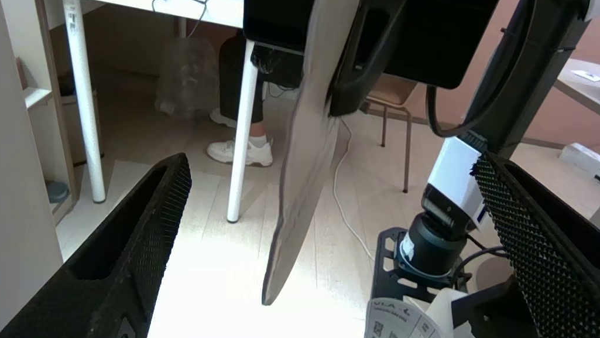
**Question:** How far off is the point at x=65, y=39 from the point at x=101, y=119 (m)? A rough figure will do.
**Answer:** 0.6

**Question:** distance camera the point at x=349, y=140
Measure in m. A rough figure will do.
**Answer:** 2.0

**Question:** Report the depth value at the point at x=272, y=208. Measure in m. A rough figure will do.
**Answer:** 1.5

**Question:** what depth is the point at x=101, y=119 at
Measure in m. A rough figure will do.
**Answer:** 1.7

**Question:** Depth to the point at x=65, y=39, please. Measure in m. A rough figure will do.
**Answer:** 1.2

**Question:** So how far away from us is the point at x=370, y=120 in this picture (m)? A rough figure will do.
**Answer:** 2.3

**Question:** i need the depth for the point at x=49, y=243
Measure in m. A rough figure will do.
**Answer:** 0.4

**Question:** How far is the point at x=406, y=249 from where the picture was taken (m)? A rough figure will do.
**Answer:** 0.6

